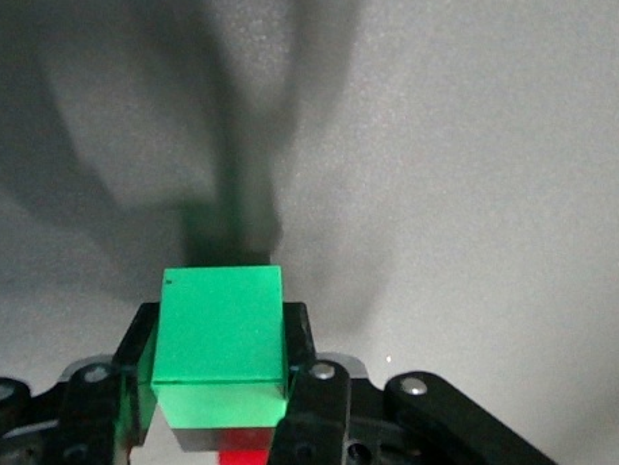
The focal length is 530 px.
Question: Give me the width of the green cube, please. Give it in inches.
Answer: 1.3

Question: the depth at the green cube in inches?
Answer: 5.4

